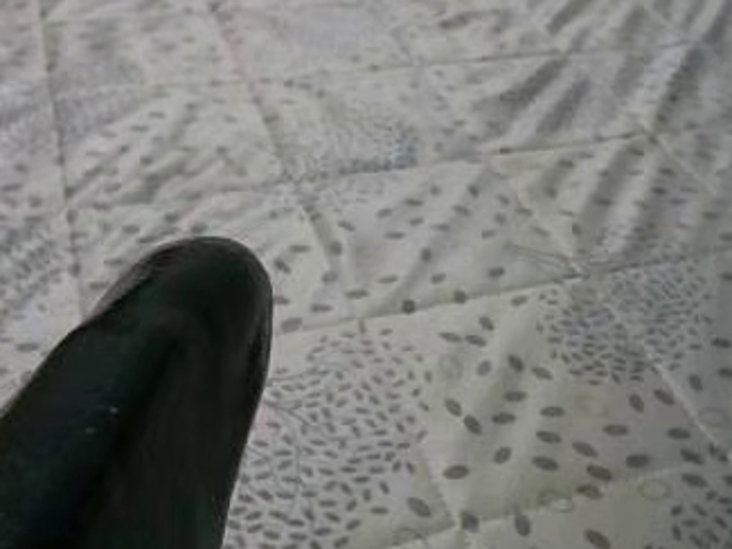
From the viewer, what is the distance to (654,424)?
316mm

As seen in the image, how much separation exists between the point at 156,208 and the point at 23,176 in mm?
66

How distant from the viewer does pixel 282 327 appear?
354 millimetres

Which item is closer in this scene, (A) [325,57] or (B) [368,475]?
(B) [368,475]

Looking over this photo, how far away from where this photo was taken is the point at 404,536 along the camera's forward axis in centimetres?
28.3

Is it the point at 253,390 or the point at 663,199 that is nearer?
the point at 253,390

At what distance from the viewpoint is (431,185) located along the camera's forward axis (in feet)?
1.408

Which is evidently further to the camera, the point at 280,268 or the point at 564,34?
the point at 564,34

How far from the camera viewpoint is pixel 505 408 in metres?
0.321

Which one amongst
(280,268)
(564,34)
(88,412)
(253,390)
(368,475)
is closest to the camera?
(88,412)

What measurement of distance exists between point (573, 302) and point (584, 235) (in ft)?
0.158

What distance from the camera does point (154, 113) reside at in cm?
47.5

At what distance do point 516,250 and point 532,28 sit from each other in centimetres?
23.6

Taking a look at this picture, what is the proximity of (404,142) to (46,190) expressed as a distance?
164mm

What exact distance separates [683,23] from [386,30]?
0.204 m

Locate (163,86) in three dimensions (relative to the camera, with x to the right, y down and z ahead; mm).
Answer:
(-104, -99, 496)

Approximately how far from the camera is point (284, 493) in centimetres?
29.5

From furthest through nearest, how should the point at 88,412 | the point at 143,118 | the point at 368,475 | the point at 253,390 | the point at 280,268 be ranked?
the point at 143,118 → the point at 280,268 → the point at 368,475 → the point at 253,390 → the point at 88,412

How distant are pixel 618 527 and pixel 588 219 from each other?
0.548ft

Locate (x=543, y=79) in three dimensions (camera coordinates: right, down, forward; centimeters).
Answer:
(10.3, -11.3, 51.6)

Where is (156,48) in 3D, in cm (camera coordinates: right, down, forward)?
(-11.6, -12.8, 53.1)

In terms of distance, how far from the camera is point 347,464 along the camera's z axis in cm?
30.4

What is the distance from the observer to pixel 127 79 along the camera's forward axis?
50.2cm
